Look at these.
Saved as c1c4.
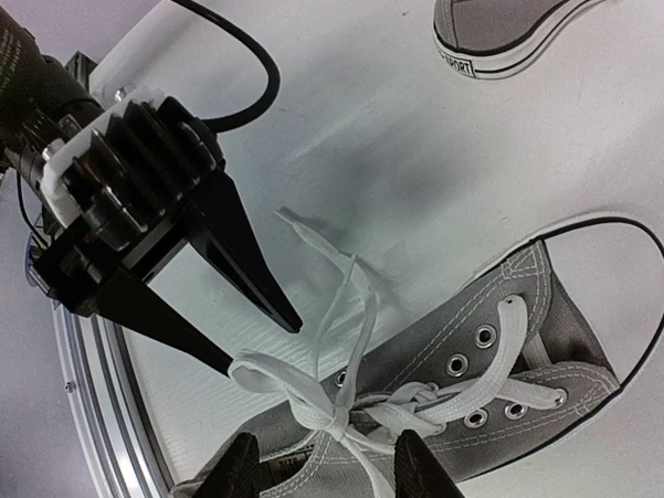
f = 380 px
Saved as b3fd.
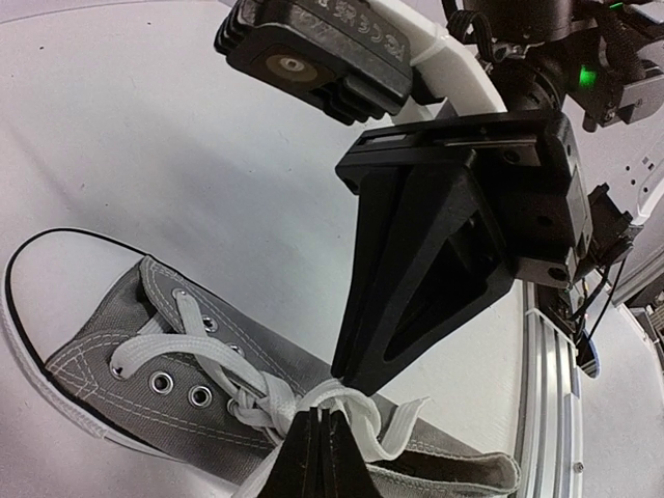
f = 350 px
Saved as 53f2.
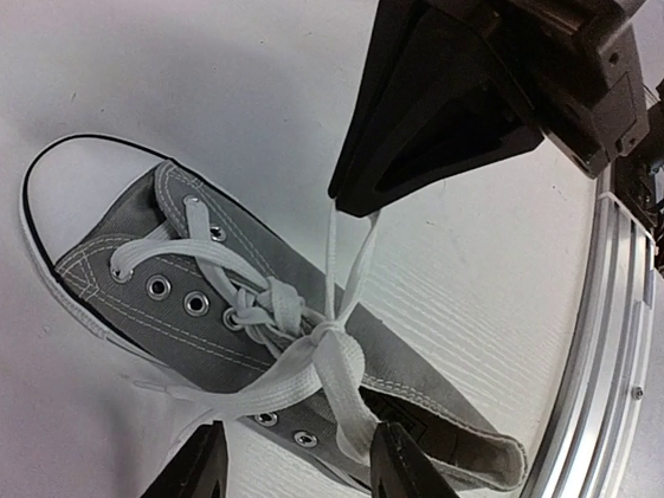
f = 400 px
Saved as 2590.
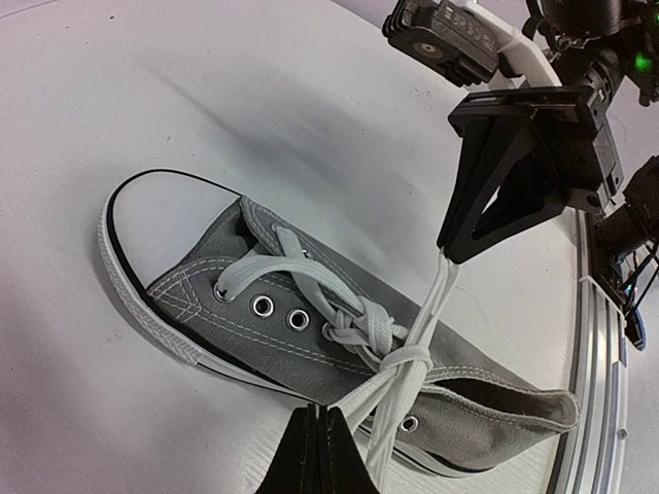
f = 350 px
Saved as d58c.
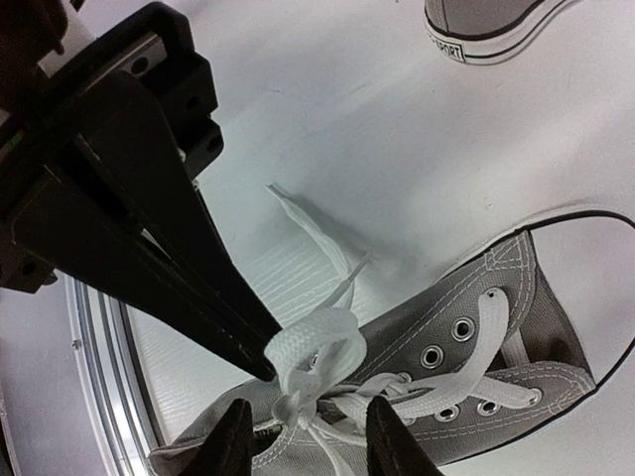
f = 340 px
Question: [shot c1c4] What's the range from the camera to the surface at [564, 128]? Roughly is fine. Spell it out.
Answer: Eighteen centimetres

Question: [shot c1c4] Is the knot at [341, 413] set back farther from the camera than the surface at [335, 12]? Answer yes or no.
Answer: No

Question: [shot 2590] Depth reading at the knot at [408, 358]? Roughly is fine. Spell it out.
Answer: Twelve centimetres

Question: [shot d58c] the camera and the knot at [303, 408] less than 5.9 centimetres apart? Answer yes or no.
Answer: No

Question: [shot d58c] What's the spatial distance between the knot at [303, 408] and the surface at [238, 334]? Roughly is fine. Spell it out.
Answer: Four centimetres

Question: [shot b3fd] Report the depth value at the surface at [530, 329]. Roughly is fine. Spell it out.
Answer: Thirty-four centimetres

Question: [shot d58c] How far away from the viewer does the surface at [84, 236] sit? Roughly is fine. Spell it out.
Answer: Seven centimetres

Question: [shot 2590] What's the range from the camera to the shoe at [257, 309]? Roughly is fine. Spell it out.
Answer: Fourteen centimetres

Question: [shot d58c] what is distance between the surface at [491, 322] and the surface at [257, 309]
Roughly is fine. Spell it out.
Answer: Eight centimetres

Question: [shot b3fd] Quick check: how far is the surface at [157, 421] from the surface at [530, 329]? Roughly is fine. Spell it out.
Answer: Thirty-seven centimetres

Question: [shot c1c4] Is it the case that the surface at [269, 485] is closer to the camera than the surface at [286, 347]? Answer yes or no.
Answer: Yes

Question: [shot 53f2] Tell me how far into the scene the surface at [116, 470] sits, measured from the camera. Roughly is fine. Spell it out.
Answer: Fifteen centimetres

